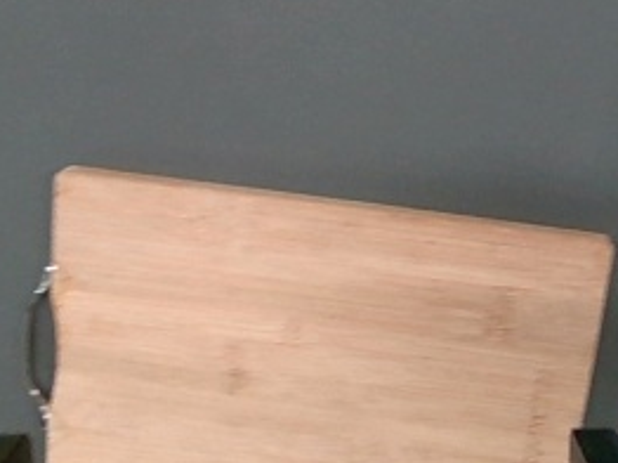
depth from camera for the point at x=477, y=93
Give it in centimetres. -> 52.0cm.
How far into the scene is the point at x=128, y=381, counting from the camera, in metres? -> Roughly 0.592m.
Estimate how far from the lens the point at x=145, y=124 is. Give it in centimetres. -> It's about 55.1cm away.
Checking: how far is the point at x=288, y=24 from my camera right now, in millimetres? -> Maybe 522mm.
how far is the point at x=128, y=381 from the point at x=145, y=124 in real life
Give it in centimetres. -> My estimate is 16.4cm.
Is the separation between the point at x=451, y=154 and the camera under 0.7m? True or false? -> true
